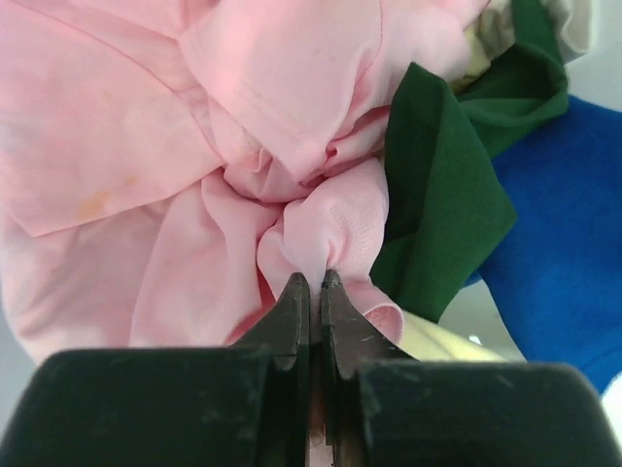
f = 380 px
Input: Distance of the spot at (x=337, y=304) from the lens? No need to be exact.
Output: Around 11 cm.
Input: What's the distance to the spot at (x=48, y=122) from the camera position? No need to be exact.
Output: Around 22 cm.
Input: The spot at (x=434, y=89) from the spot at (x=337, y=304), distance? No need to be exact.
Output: Around 11 cm.
